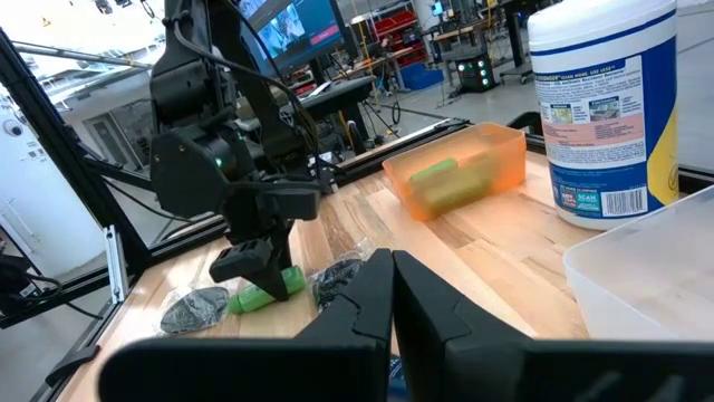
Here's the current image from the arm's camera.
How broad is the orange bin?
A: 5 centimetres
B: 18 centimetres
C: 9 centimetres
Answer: B: 18 centimetres
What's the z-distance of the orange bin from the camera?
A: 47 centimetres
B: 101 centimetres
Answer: A: 47 centimetres
